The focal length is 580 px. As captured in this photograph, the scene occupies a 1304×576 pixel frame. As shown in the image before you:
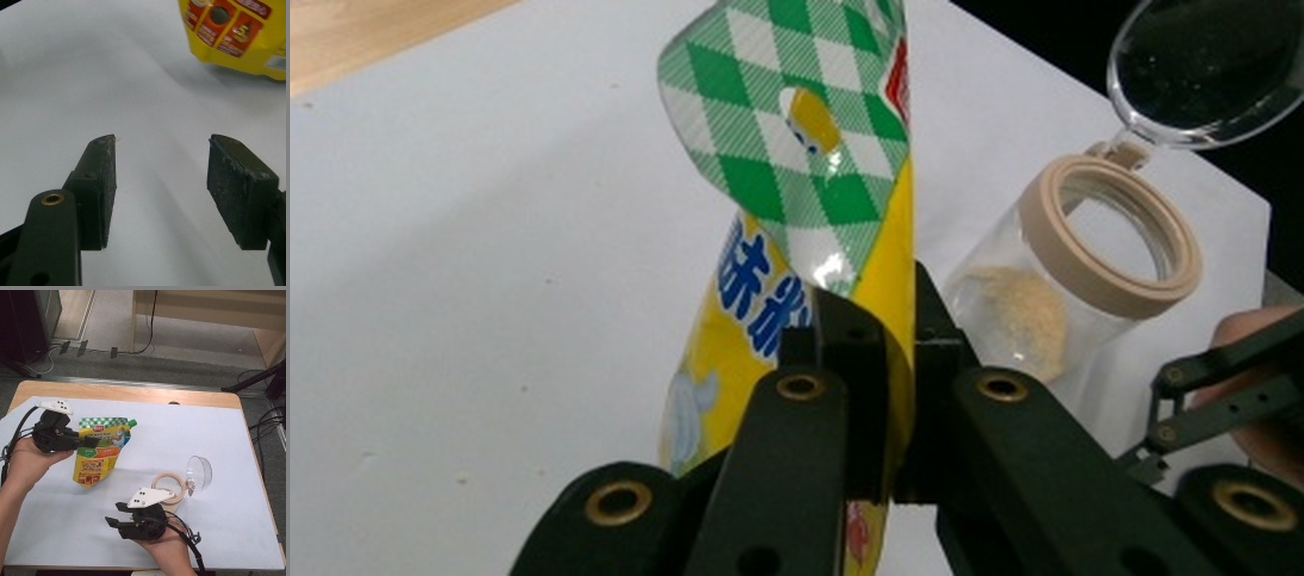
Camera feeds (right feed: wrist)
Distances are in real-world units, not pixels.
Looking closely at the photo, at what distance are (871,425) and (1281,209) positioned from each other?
4.825 feet

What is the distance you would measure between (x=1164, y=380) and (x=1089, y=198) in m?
0.098

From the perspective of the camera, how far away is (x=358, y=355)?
0.223 m

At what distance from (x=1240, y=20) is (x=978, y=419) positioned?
0.264 m

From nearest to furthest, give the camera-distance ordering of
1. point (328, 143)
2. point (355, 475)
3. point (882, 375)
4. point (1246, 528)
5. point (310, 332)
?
point (1246, 528) < point (882, 375) < point (355, 475) < point (310, 332) < point (328, 143)

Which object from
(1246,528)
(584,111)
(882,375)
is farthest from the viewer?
(584,111)

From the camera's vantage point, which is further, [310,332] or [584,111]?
[584,111]

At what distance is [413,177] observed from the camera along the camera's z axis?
0.271 metres

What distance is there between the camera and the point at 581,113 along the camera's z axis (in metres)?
0.320

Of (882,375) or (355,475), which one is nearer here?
(882,375)

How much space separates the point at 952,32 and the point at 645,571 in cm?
50.3

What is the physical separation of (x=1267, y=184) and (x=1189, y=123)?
3.894 ft

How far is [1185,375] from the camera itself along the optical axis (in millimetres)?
211

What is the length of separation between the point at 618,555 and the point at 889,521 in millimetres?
215

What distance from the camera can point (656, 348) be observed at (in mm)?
258

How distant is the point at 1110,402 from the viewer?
0.315 meters

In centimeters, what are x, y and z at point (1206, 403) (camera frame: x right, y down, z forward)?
(14.9, 4.2, 20.6)

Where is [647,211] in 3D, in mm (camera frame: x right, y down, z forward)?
(-76, -39, 297)

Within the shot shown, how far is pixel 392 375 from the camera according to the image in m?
0.223

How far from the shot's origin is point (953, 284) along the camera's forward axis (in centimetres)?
31.4

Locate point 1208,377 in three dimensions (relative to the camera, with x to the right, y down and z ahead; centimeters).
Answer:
(15.2, 3.3, 20.8)

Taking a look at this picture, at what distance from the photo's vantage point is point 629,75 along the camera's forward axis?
0.345 meters

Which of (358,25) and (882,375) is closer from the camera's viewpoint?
(882,375)
